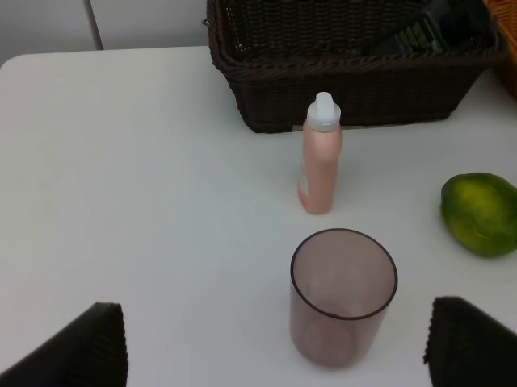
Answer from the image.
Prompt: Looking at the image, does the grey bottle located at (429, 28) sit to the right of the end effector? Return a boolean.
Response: True

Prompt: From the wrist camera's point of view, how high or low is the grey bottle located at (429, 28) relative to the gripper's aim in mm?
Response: Up by 38 millimetres

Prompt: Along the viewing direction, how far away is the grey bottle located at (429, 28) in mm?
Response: 481 millimetres

